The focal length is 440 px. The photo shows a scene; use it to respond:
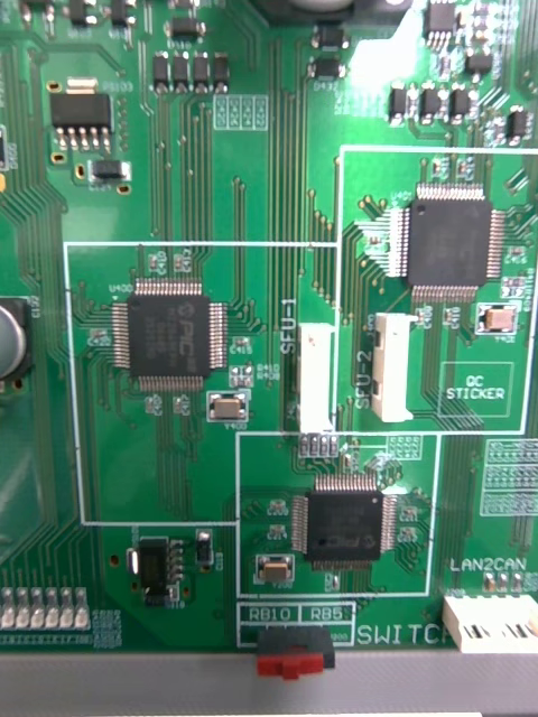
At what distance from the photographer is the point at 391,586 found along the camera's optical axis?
6.0cm

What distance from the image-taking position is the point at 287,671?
5.5 cm

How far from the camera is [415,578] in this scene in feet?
0.198

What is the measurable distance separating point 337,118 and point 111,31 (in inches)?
1.08

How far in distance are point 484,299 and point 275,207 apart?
0.028 metres

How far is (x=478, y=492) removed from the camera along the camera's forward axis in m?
0.058

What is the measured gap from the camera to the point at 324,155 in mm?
51

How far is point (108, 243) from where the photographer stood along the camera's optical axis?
0.053 meters

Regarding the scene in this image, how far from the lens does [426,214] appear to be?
5.2cm

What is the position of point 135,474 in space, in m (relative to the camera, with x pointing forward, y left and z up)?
(0.057, 0.017, -0.015)

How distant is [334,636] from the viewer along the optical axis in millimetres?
62

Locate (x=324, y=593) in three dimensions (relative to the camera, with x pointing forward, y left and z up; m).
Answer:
(0.060, -0.009, -0.032)

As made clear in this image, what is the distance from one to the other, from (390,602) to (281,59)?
7.1 cm

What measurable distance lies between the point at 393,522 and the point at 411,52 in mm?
58

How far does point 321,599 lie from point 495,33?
0.074 meters

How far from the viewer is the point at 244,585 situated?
0.197ft

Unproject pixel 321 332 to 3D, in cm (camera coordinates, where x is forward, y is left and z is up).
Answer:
(5.1, -0.7, 0.3)
